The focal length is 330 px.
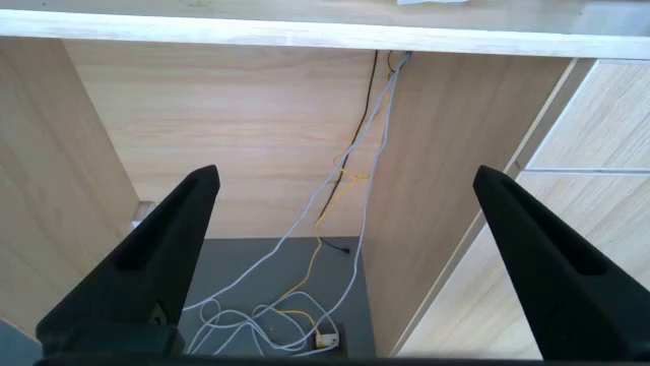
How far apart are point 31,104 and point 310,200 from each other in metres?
0.710

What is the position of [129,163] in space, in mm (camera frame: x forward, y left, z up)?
(939, 547, 86)

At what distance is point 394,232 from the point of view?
32.26 inches

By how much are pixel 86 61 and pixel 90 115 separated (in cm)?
12.6

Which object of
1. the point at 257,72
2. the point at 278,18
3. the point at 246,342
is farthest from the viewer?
the point at 246,342

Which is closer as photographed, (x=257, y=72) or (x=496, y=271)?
(x=496, y=271)

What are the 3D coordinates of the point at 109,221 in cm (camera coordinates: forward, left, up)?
(86.4, 55.5, -7.0)

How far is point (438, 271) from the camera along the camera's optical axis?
58.2 centimetres

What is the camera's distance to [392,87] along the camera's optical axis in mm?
760

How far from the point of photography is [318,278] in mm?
1120

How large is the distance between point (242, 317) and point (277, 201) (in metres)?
0.374

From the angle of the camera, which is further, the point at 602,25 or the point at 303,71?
the point at 303,71

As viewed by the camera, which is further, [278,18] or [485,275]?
[485,275]

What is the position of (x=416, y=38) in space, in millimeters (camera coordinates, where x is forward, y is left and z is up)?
(282, -79, 132)

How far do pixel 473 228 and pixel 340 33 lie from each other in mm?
335

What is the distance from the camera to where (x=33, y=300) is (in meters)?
0.640

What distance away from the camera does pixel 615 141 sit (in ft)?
1.286

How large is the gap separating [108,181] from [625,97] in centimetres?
101.6

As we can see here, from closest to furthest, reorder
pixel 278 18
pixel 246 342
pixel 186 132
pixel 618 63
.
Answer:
pixel 278 18, pixel 618 63, pixel 186 132, pixel 246 342

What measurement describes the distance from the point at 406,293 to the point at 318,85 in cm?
51.6

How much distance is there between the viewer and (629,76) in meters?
0.320

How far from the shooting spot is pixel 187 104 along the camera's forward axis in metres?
0.817

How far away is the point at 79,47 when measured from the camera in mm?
719
